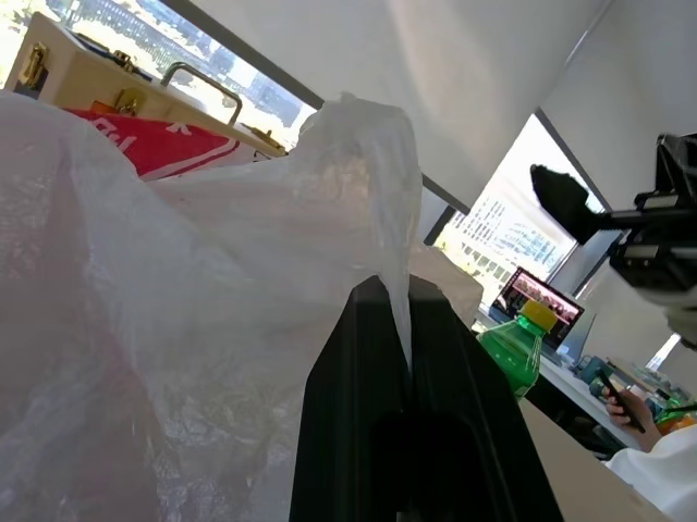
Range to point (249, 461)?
95 mm from the camera.

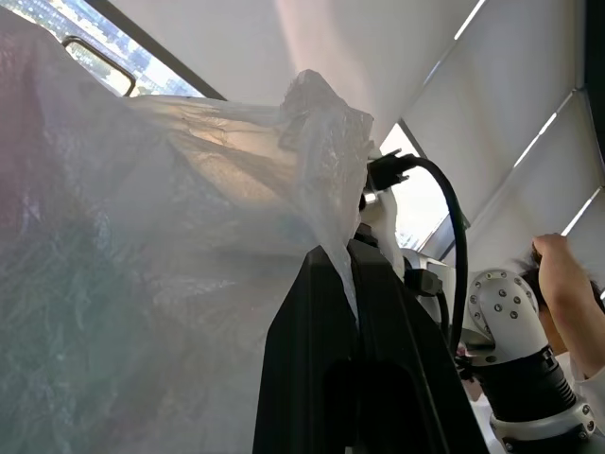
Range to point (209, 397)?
104 mm from the camera.

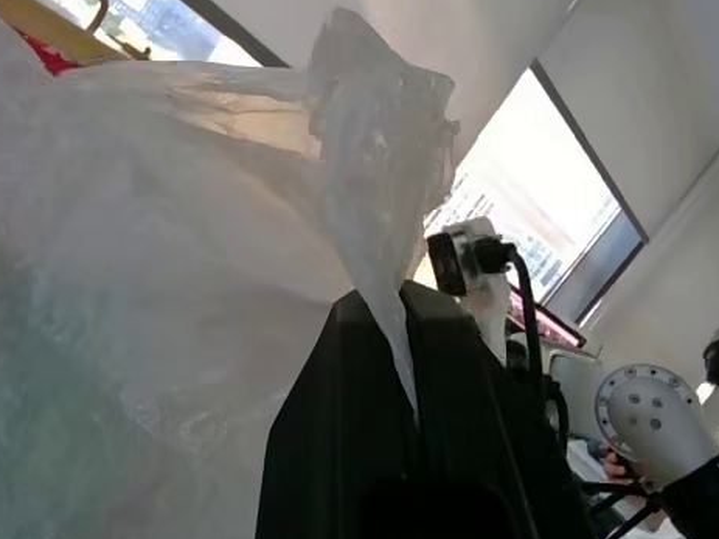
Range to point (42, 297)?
126 mm from the camera.

